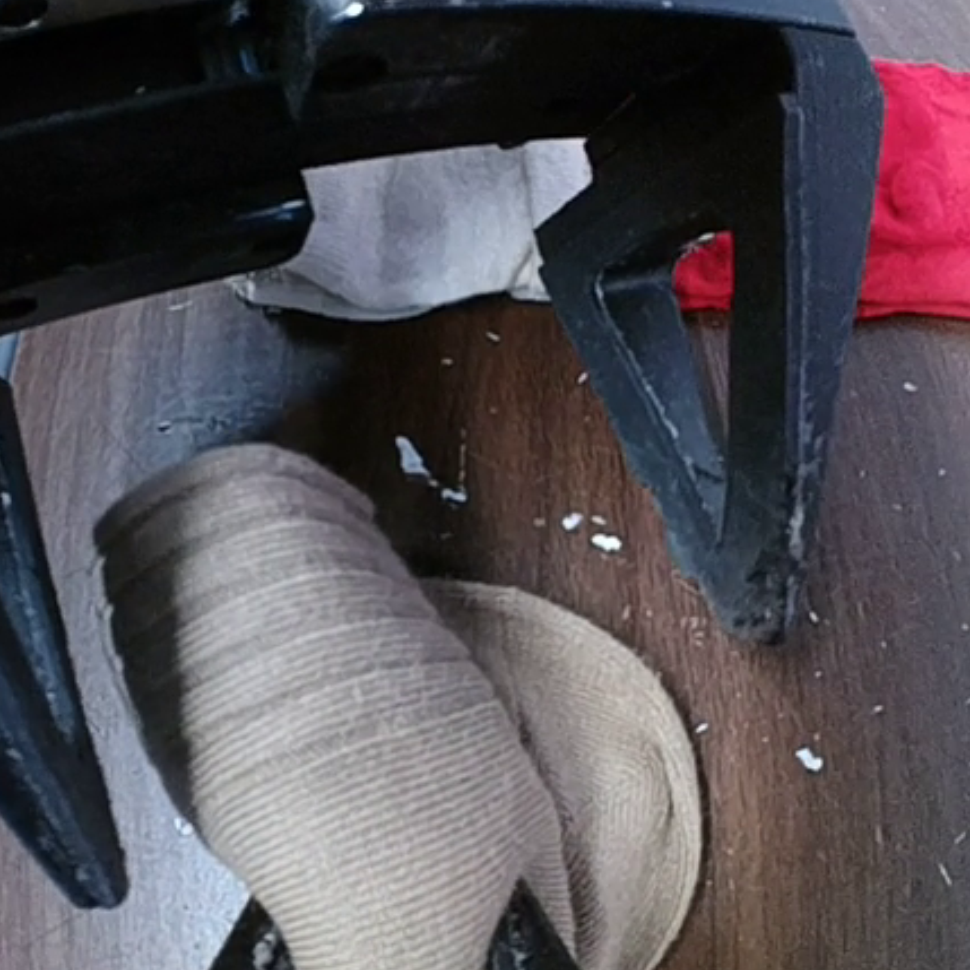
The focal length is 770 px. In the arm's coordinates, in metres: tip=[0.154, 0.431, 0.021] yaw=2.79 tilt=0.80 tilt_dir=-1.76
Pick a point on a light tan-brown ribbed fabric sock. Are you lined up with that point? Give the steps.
Light tan-brown ribbed fabric sock: pixel (390, 749)
Going straight down, the gripper lands at: (395, 912)
Error right in the image: about 0.004 m
Error up in the image: about 0.021 m
Image right, in the arm's axes = (cos(yaw), sin(yaw)) = (cos(2.79), sin(2.79)) = (-0.939, 0.344)
Image up, in the arm's axes = (-sin(yaw), cos(yaw)) = (-0.344, -0.939)
Move = error right * image right + error up * image up = 0.004 * (-0.939, 0.344) + 0.021 * (-0.344, -0.939) = (-0.011, -0.018) m
New position = tip + move = (0.154, 0.431) + (-0.011, -0.018) = (0.143, 0.413) m
Distance to move = sqrt((-0.011)^2 + (-0.018)^2) = 0.021 m
Lined up (within 0.02 m)? 0.021 >= 0.02, so no
